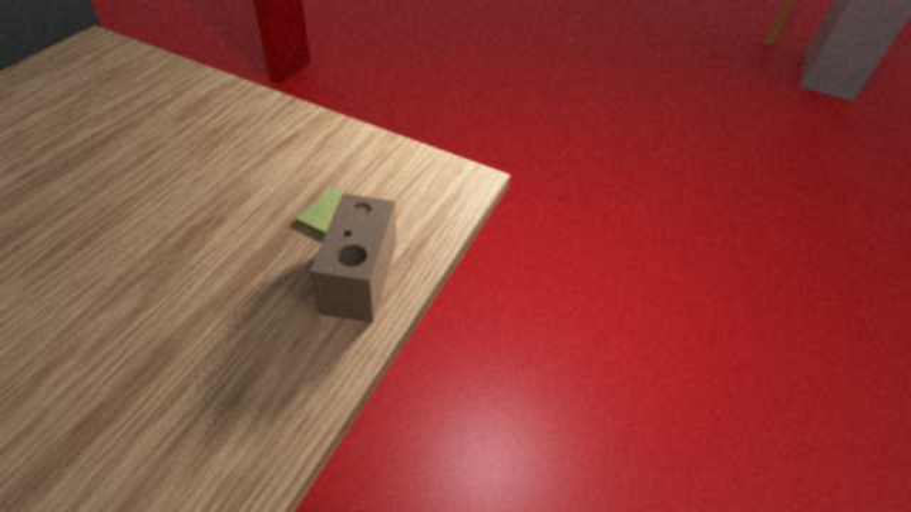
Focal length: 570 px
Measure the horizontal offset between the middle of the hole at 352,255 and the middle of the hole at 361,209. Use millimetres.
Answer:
74
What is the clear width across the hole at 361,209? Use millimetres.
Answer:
23
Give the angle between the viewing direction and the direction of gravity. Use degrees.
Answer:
42
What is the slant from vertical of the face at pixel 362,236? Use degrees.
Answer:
90
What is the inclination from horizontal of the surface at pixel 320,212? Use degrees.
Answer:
0
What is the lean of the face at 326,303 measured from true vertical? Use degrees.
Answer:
0
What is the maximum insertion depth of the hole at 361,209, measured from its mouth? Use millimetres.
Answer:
3
